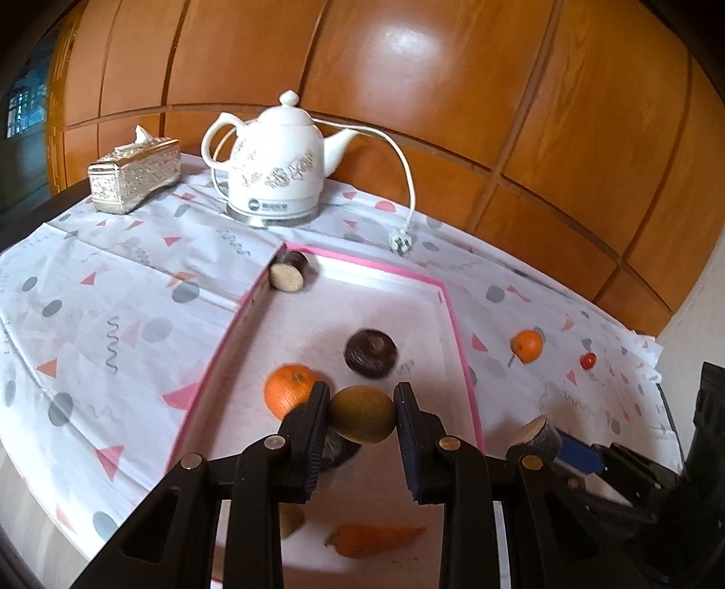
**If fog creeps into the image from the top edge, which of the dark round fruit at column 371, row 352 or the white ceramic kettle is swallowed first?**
the white ceramic kettle

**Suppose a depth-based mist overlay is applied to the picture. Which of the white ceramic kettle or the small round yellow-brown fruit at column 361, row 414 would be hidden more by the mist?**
the white ceramic kettle

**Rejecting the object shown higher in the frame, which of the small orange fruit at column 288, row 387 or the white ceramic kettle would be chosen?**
the small orange fruit

